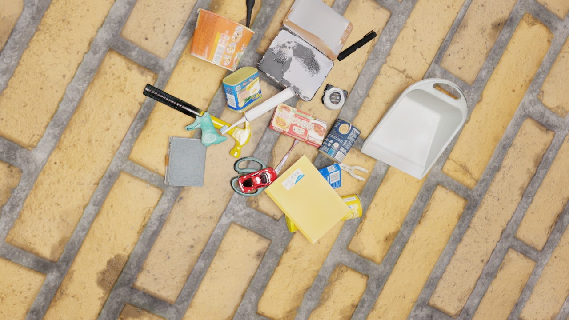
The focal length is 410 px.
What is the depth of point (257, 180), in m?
1.09
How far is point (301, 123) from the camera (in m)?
1.12
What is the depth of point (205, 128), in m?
1.05
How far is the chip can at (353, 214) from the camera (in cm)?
115.6
